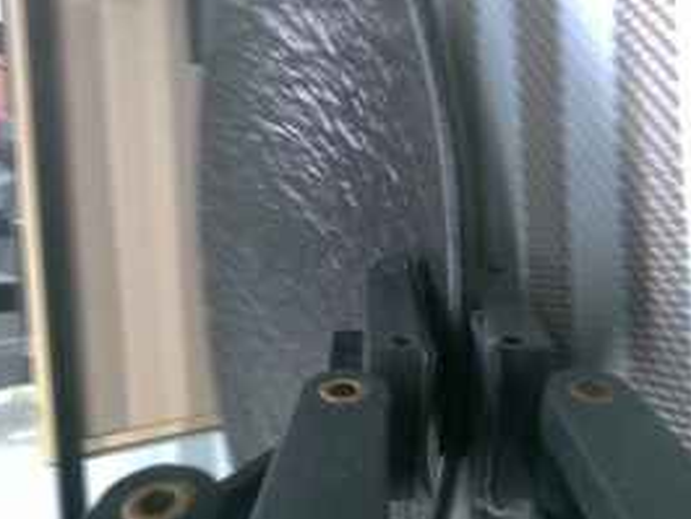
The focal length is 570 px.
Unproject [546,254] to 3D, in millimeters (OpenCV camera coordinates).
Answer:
(39, -1, 108)

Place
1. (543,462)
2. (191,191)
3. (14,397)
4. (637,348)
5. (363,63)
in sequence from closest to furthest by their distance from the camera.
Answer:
(543,462) < (637,348) < (363,63) < (14,397) < (191,191)

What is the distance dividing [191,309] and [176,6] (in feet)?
2.15

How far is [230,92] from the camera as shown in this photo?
0.708 ft

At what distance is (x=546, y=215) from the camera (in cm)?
10.7

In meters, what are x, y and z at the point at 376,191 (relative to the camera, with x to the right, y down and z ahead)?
(0.008, -0.016, 0.136)

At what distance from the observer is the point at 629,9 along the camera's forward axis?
89 mm

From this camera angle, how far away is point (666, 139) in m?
0.09

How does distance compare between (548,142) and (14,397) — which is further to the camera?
(14,397)

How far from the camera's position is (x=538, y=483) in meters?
0.07

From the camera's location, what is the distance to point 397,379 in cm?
7.6

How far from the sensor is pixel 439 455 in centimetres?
8.3

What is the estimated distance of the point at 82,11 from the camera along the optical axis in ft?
3.77

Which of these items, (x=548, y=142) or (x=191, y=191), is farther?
(x=191, y=191)

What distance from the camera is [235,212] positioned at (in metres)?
0.23

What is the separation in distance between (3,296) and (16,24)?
861 millimetres

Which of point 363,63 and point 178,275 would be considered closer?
point 363,63

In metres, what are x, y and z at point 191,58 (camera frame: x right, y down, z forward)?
(-0.336, -0.441, 1.264)

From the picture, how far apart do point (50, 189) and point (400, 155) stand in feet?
2.86

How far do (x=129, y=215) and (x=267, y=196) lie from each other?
42.58 inches

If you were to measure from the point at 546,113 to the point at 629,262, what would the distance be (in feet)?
0.11

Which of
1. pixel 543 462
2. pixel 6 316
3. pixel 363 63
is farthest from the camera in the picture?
pixel 6 316

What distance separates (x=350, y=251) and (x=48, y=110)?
862mm
